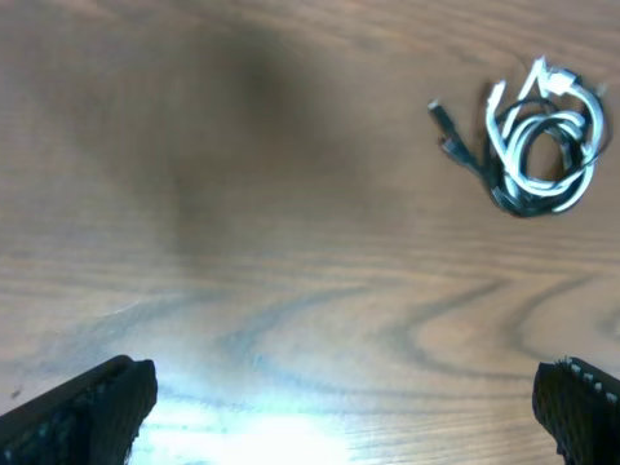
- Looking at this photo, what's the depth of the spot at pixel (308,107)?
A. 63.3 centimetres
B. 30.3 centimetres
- B
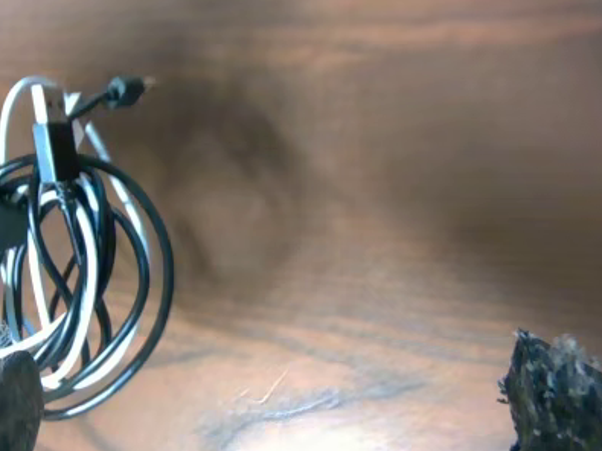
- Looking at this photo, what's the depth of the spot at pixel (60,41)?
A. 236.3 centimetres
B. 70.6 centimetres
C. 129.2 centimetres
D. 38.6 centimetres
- D
